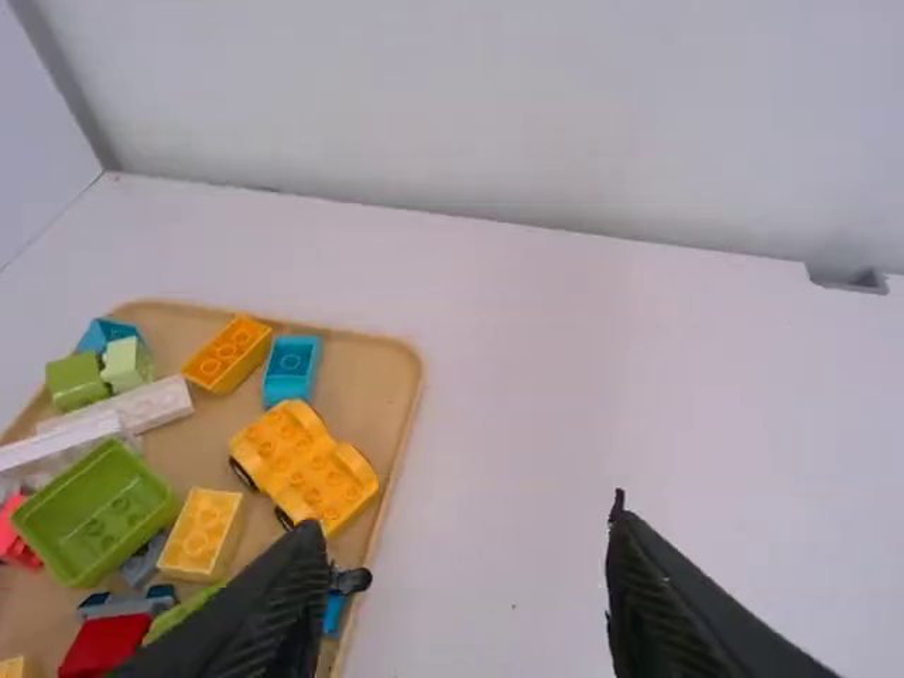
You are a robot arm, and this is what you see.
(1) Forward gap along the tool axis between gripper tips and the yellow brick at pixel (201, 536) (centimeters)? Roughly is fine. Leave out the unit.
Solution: 17
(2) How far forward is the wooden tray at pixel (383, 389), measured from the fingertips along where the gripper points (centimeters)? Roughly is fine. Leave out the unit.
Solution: 28
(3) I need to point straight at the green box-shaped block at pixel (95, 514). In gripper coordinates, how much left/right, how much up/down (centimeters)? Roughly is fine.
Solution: 22 to the left and 16 down
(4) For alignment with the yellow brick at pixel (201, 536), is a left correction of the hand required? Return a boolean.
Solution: True
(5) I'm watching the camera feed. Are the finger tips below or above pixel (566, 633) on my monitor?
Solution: Above
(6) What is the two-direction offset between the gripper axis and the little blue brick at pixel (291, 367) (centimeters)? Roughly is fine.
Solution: 12 to the left and 12 down
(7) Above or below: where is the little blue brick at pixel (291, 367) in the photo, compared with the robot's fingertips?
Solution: Above
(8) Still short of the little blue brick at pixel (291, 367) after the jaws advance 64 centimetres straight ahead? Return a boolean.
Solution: False
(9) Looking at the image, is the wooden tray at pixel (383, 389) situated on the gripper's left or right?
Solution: left
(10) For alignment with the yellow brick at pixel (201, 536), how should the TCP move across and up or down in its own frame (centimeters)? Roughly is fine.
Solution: 15 to the left and 17 down
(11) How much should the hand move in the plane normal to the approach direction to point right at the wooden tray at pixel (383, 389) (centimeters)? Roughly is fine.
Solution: 6 to the left and 14 down
